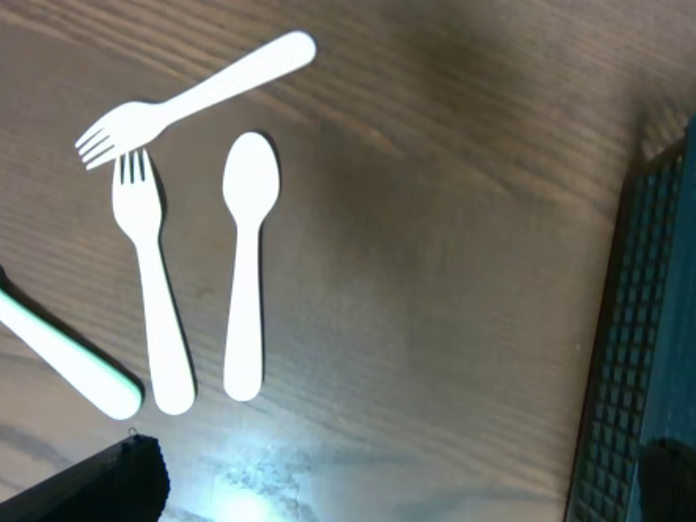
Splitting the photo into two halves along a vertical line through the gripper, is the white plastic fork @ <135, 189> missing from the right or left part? Right.
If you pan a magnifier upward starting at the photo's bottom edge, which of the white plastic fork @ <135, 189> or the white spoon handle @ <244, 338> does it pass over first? The white spoon handle.
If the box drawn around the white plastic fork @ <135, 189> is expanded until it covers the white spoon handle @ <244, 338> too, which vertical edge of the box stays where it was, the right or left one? Left.
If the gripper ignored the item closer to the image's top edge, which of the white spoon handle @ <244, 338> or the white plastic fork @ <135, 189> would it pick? The white spoon handle.
